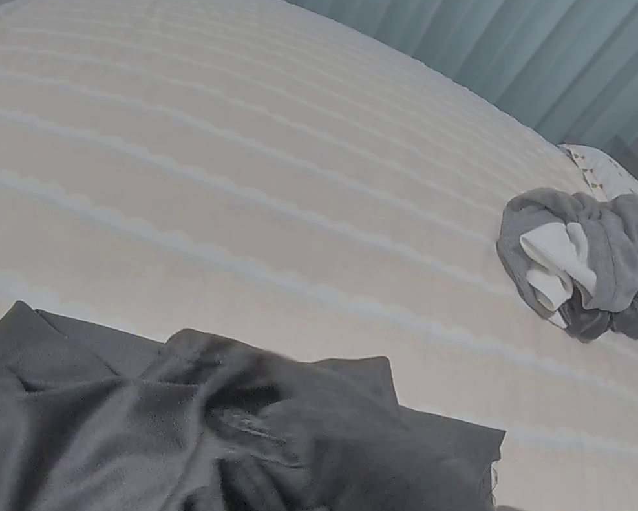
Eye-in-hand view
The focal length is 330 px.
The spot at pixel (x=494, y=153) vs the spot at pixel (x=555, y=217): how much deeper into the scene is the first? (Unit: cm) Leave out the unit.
26.3
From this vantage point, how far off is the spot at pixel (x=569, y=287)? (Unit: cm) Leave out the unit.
29.0
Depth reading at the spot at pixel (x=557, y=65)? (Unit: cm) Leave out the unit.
109.6
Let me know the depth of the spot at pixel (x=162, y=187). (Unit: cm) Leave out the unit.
27.7
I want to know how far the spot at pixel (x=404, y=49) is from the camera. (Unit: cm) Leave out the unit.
129.6
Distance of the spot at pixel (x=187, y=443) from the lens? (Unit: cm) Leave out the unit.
13.9
